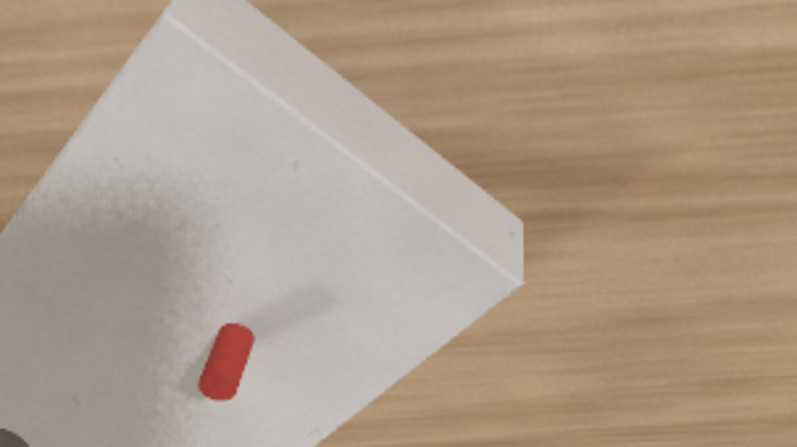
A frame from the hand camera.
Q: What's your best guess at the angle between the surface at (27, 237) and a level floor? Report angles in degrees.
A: 0
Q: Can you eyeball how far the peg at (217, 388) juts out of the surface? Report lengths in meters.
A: 0.010
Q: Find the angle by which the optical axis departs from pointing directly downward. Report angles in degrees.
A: 36
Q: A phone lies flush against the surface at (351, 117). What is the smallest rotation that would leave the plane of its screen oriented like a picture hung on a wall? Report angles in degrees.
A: 0
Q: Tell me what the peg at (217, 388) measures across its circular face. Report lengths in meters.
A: 0.005
